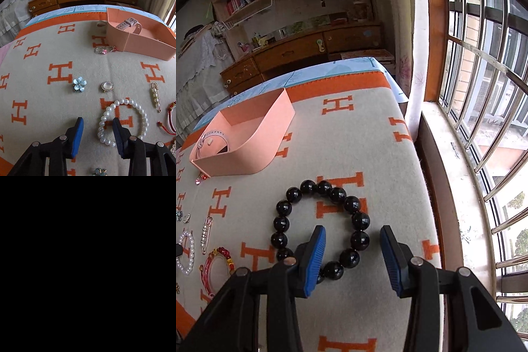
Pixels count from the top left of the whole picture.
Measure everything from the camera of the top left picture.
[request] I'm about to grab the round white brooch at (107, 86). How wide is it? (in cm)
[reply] 1.9
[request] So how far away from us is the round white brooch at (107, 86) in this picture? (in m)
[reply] 0.139
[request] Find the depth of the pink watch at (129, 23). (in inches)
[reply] 4.8
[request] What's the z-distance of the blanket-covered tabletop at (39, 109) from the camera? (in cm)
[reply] 13.0
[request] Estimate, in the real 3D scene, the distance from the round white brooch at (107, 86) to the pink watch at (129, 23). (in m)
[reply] 0.124
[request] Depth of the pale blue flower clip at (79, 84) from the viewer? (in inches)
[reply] 5.1
